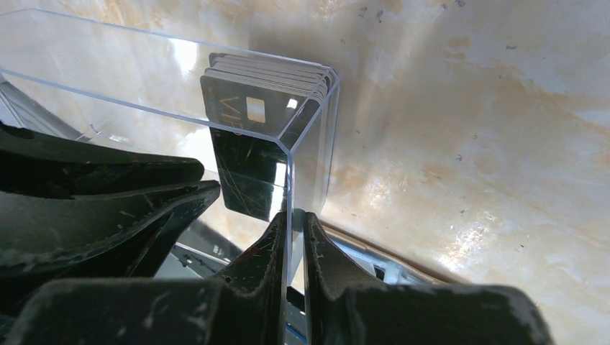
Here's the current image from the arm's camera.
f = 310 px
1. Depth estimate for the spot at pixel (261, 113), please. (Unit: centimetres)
Approximately 13.1 cm
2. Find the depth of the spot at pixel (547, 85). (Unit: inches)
Approximately 4.0 in
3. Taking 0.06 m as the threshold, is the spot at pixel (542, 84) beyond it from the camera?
Yep
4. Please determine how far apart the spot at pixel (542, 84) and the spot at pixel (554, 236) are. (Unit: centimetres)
Approximately 6.8 cm
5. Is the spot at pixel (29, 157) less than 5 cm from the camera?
Nope
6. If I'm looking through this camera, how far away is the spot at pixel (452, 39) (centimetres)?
Approximately 10.8 cm
